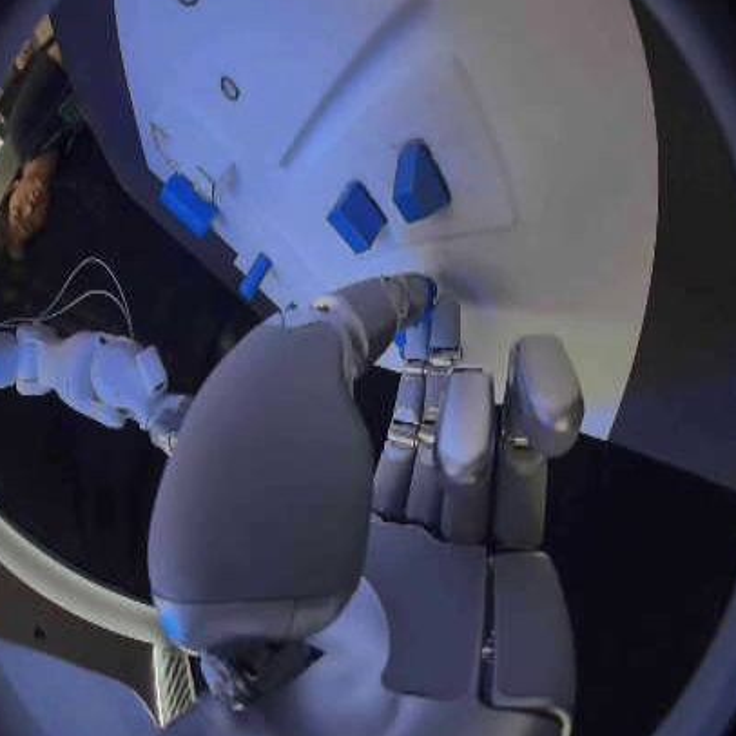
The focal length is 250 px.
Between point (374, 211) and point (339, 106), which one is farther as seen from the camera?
point (374, 211)

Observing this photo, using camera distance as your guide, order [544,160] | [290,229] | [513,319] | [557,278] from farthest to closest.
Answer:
[290,229], [513,319], [557,278], [544,160]

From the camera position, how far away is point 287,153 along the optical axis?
0.341 ft

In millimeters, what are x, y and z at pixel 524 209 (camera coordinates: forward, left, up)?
(72, -57, 46)

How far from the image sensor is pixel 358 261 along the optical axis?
0.517 feet

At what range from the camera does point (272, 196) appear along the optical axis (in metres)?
0.148

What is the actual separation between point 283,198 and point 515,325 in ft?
0.510

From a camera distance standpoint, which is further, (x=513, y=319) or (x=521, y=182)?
(x=513, y=319)

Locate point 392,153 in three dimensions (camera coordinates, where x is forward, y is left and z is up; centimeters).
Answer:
(7.9, -1.0, 6.5)

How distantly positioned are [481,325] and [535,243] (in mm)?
63

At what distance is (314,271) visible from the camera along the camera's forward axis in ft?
0.688

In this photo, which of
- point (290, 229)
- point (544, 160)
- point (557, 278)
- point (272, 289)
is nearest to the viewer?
point (544, 160)

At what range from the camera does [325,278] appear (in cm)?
21.0

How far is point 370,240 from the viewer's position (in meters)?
0.104

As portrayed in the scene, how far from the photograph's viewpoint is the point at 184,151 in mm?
119

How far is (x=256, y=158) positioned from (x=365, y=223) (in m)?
0.087

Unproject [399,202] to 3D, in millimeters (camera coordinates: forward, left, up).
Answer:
(75, -11, 44)

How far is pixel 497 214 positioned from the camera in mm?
77

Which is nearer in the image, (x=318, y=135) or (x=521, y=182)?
(x=521, y=182)

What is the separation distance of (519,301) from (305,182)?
0.123 m

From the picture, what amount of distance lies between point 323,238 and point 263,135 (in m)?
0.068

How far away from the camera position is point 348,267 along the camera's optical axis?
0.564 feet

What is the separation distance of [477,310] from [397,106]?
0.095 m
